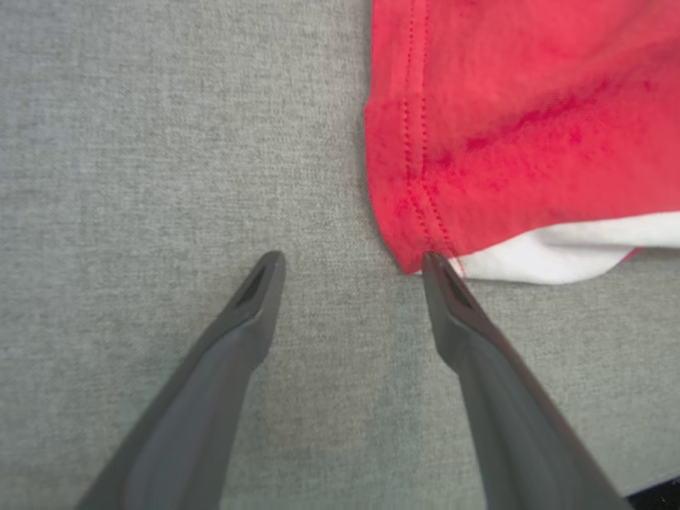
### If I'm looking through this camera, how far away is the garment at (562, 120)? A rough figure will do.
11 cm

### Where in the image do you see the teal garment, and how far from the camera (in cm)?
I don't see a teal garment.

